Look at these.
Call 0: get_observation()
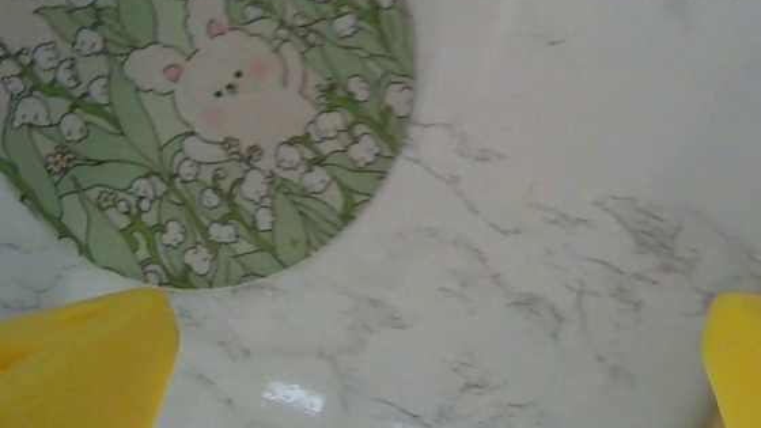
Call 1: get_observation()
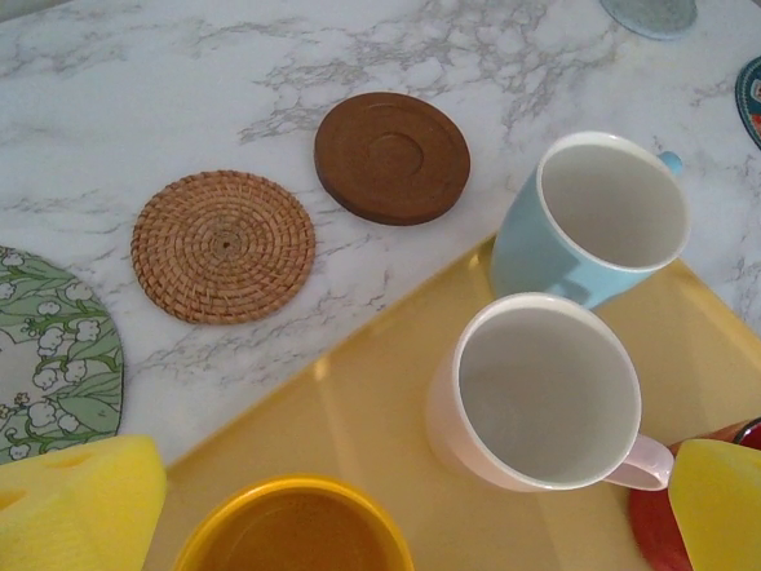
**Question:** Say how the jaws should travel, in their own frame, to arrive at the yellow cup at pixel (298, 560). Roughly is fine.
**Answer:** left by 0.06 metres; down by 0.15 metres; forward by 0.08 metres

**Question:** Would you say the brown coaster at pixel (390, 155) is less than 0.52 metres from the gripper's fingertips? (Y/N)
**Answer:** Y

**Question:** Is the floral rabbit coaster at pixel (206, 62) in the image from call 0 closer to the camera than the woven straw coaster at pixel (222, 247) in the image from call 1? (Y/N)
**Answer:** Y

